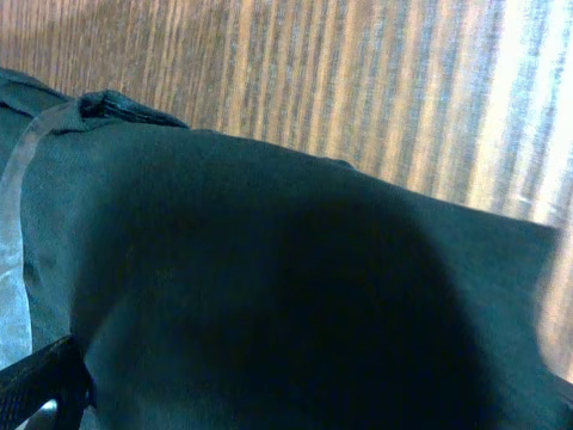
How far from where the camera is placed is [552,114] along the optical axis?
3.84 inches

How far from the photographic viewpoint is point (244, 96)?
125mm

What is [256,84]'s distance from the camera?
0.124 meters

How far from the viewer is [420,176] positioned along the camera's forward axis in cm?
10.9

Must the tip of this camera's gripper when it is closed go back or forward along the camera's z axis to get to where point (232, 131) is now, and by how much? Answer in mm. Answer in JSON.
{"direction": "forward", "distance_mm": 33}

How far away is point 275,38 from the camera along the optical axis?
4.72 inches

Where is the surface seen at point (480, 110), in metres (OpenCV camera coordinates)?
(0.052, -0.028, 0.103)

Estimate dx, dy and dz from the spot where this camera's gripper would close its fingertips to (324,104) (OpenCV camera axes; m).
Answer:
(0.012, -0.068, 0.022)

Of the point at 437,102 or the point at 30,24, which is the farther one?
the point at 30,24

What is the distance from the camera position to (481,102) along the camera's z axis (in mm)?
102

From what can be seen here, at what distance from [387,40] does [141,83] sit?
0.085m

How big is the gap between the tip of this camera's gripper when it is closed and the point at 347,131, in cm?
6.5

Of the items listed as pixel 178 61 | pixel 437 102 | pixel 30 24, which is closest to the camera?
pixel 437 102

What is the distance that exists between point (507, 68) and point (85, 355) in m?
0.127

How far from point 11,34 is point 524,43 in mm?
187

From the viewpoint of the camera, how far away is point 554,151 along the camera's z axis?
98 mm

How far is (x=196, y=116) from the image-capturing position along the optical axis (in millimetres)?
132

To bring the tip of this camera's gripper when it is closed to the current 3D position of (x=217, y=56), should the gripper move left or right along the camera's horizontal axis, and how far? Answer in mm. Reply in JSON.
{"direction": "left", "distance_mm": 22}

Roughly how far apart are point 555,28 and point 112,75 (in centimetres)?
13.9

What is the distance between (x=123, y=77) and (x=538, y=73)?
13.1 centimetres

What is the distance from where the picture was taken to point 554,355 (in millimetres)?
102

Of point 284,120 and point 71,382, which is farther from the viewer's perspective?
point 284,120

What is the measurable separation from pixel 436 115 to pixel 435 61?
0.015 metres

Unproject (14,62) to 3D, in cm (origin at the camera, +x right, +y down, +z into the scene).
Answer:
(-11.2, -6.3, 15.8)

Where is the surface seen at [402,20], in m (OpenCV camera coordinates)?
(0.032, -0.054, 0.107)

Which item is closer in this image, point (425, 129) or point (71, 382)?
point (71, 382)

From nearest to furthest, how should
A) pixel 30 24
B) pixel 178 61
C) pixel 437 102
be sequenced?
pixel 437 102
pixel 178 61
pixel 30 24
